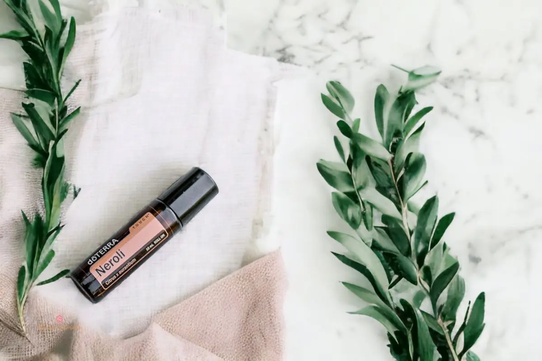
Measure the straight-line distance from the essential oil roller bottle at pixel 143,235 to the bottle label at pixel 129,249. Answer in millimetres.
around 10 mm

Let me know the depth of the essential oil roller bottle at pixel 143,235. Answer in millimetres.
around 381 mm

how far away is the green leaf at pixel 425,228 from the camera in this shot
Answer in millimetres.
around 391 mm

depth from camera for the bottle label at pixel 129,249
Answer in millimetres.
around 380 mm

